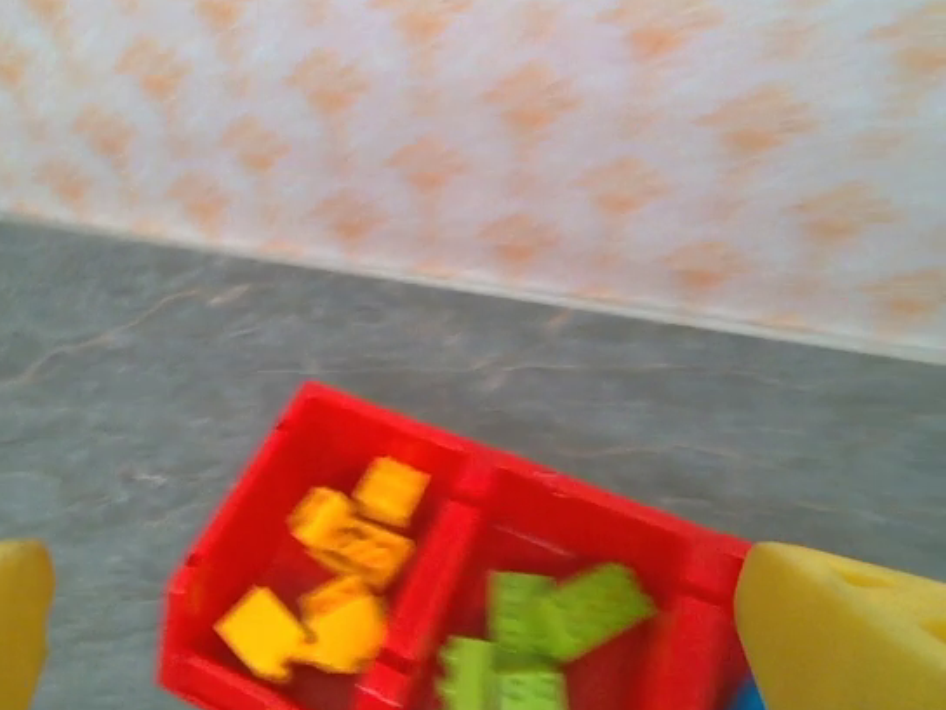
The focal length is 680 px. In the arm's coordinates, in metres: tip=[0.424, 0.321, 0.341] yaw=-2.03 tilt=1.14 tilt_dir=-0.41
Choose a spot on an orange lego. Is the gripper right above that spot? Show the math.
Orange lego: at (392, 489)
Where the gripper would land: below the image
Error right in the image ≈ -0.034 m
Error up in the image ≈ 0.147 m
Image right, in the arm's axes = (cos(yaw), sin(yaw)) = (cos(-2.03), sin(-2.03)) = (-0.443, -0.896)
Image up, in the arm's axes = (-sin(yaw), cos(yaw)) = (0.896, -0.443)
Move = error right · image right + error up · image up = -0.034 · (-0.443, -0.896) + 0.147 · (0.896, -0.443) = (0.147, -0.035) m
Target = tip + move = (0.424, 0.321) + (0.147, -0.035) = (0.571, 0.286) m
Distance to move = √(0.147² + (-0.035)²) = 0.151 m
Lined up (within 0.02 m)? 0.151 ≥ 0.02, so no
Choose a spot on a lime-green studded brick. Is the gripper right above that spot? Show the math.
Lime-green studded brick: at (592, 608)
Where the gripper would land: below the image
Error right in the image ≈ 0.074 m
Error up in the image ≈ 0.077 m
Image right, in the arm's axes = (cos(yaw), sin(yaw)) = (cos(-2.03), sin(-2.03)) = (-0.443, -0.896)
Image up, in the arm's axes = (-sin(yaw), cos(yaw)) = (0.896, -0.443)
Move = error right · image right + error up · image up = 0.074 · (-0.443, -0.896) + 0.077 · (0.896, -0.443) = (0.036, -0.100) m
Target = tip + move = (0.424, 0.321) + (0.036, -0.100) = (0.460, 0.221) m
Distance to move = √(0.036² + (-0.100)²) = 0.106 m
Lined up (within 0.02 m)? 0.106 ≥ 0.02, so no
